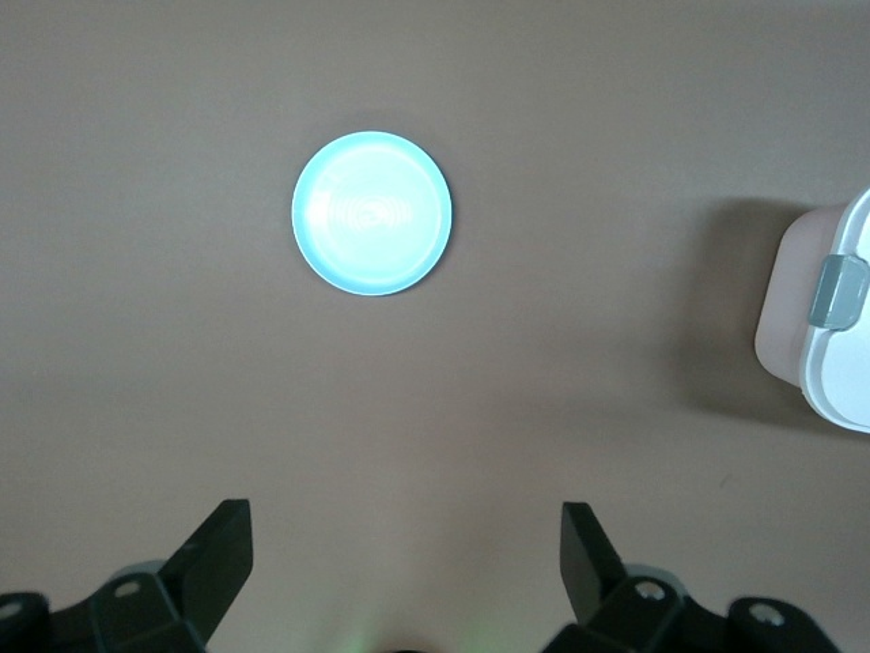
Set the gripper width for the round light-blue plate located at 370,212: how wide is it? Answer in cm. 18.7
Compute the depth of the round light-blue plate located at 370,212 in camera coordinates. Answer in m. 0.615
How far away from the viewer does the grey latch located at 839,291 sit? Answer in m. 0.456
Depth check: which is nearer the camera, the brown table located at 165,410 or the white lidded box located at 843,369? white lidded box
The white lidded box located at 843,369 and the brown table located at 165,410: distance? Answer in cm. 74.3
